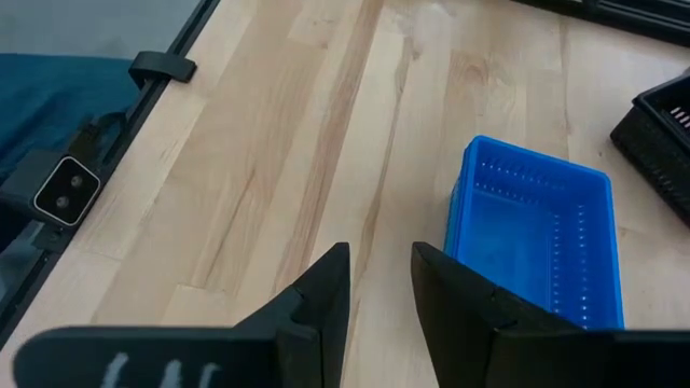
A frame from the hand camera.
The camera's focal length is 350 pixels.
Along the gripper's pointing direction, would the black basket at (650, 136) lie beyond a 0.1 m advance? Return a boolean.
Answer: true
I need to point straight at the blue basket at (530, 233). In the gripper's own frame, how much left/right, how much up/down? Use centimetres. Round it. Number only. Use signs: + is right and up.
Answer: 16, -9
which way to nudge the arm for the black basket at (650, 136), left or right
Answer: right
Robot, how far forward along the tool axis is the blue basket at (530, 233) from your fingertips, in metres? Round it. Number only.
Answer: 0.19
